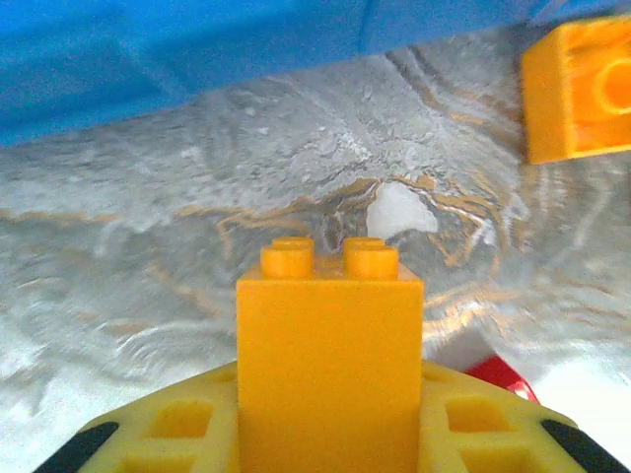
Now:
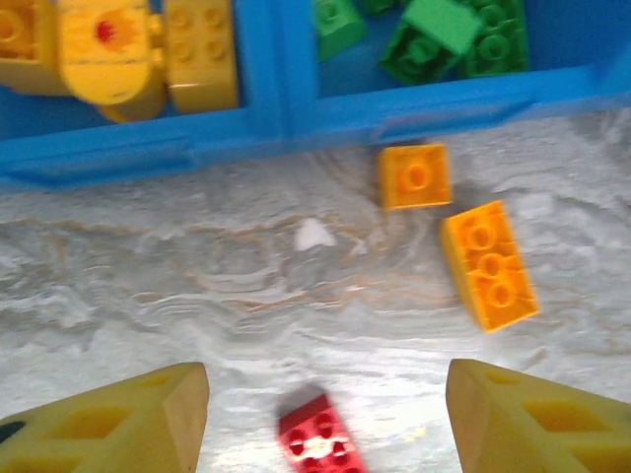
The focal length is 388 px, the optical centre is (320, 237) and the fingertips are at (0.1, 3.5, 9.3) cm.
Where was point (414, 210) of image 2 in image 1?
[593, 159]
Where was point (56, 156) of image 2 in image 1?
out of view
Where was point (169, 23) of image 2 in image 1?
out of view
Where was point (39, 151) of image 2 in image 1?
out of view
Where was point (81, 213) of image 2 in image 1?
[2, 192]
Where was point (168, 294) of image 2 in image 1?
[153, 322]
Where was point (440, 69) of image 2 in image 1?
out of view
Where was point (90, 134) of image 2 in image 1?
out of view
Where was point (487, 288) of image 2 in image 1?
out of view
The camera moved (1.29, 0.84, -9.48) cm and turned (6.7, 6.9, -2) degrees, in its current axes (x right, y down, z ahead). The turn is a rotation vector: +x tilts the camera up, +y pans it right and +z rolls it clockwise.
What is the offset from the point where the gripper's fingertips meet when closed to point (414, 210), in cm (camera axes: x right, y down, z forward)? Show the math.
Match in image 1: (593, 159)
Lens distortion: small
With the camera's turn undone = (593, 159) rotated by (-6.7, -6.9, 2) degrees = (527, 217)
Parallax in x = 527 - 414 = 113 px
Pixels from centre = 527 - 320 = 207 px
Depth = (focal length * move right - pixels from centre * move ahead) / parallax = (388 * 1.29 - 207 * (-9.48)) / 113 = (500.52 - (-1962.36)) / 113 = 2462.88 / 113 = 21.8 cm
Right of the camera = (x - centre x) * depth / focal length = (414 - 320) * 21.8 / 388 = 5.3 cm
Down from the camera = (y - centre y) * depth / focal length = (210 - 237) * 21.8 / 388 = -1.5 cm
Offset = (right, down, depth) - fingertips = (5.3, -1.5, 21.8) - (0.1, 3.5, 9.3) = (5.2, -5.0, 12.5) cm
Between the fingers? no
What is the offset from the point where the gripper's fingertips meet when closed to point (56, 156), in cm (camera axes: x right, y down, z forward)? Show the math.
Match in image 1: out of view, so can't triangulate
Estimated depth ~ 14.9 cm
Right of the camera ~ -10.3 cm
Down from the camera ~ -3.2 cm
Offset = (right, down, depth) - fingertips = (-10.3, -3.2, 14.9) - (0.1, 3.5, 9.3) = (-10.4, -6.7, 5.6) cm
Between the fingers? no
